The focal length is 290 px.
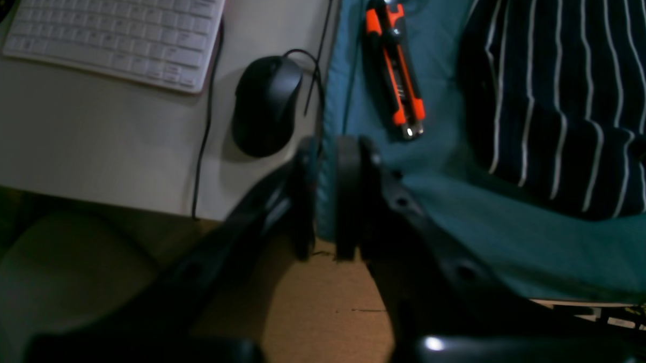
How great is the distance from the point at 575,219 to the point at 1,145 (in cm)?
62.1

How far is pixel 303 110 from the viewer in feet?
1.012

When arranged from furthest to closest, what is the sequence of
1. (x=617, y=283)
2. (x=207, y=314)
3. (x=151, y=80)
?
(x=151, y=80) > (x=617, y=283) > (x=207, y=314)

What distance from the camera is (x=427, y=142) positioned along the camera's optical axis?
0.284 m

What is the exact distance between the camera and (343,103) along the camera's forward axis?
0.974 feet

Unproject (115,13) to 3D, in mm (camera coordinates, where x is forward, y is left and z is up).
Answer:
(342, 238, 194)

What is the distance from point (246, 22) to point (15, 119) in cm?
29.7

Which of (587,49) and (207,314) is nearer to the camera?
(207,314)

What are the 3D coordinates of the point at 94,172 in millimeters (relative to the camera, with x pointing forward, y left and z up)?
(330, 252, 10)

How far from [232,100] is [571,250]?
14.24 inches

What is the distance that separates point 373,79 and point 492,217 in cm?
17.9

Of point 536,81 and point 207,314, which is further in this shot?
point 536,81

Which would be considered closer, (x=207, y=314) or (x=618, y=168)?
(x=207, y=314)

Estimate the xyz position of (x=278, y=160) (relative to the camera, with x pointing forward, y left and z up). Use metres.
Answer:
(0.303, 0.046, 0.022)

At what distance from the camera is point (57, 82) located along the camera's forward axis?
1.157ft

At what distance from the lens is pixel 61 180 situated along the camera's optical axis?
0.333m

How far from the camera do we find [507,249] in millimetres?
258

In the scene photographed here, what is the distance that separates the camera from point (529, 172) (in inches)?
10.16

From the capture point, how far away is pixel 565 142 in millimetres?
256

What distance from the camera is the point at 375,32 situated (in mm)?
295

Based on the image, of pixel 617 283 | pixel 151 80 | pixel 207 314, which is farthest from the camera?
pixel 151 80

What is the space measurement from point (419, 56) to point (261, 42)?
17.2 centimetres

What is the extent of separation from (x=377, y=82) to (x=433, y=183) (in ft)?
0.387
